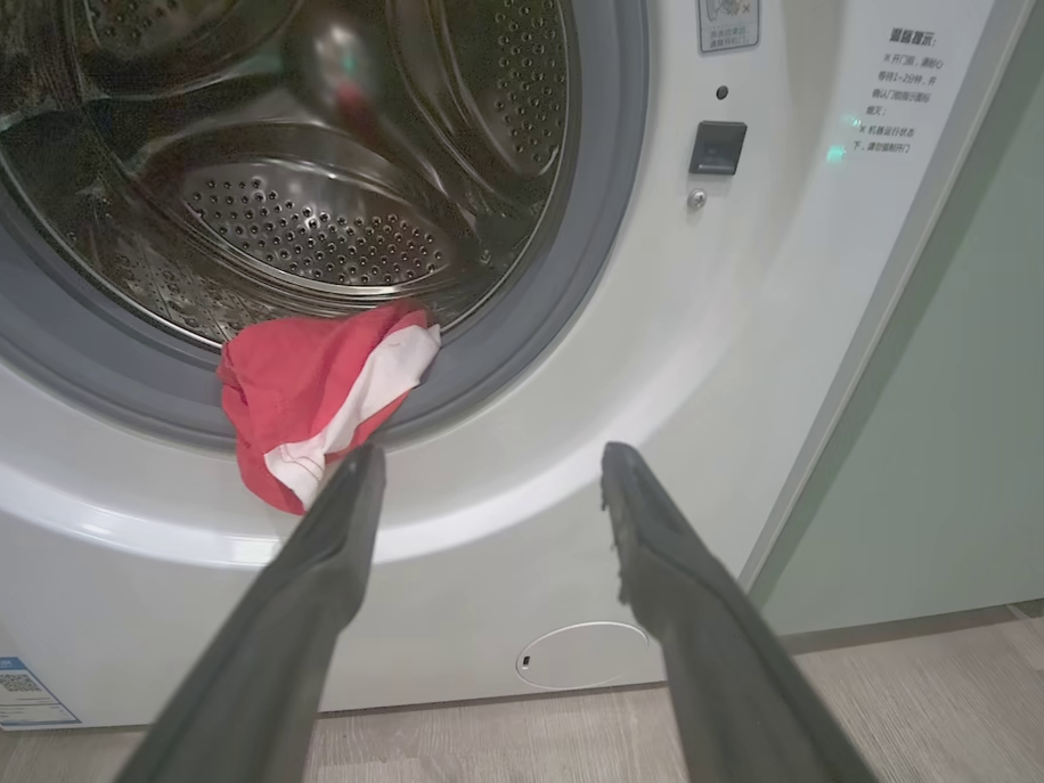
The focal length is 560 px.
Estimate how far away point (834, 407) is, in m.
0.339
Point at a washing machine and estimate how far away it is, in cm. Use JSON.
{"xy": [39, 317], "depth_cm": 26.0}
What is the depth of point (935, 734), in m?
0.505
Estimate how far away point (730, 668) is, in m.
0.064
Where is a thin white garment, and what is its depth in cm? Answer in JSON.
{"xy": [399, 360], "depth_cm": 30.4}
